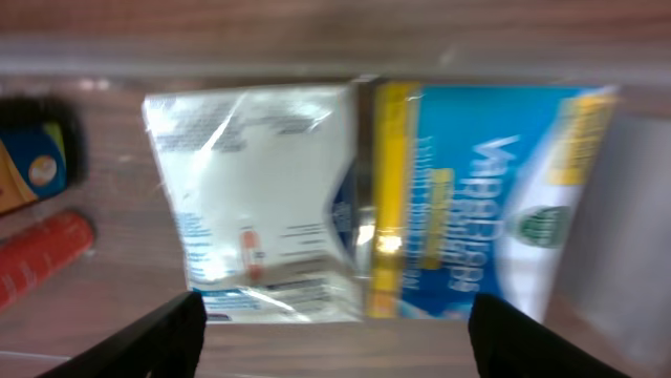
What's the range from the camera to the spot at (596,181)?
169 millimeters

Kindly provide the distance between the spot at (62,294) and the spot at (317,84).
217 millimeters

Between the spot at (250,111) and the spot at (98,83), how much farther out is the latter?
46 millimeters

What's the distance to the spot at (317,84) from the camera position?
163 millimeters

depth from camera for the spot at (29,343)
241 millimeters

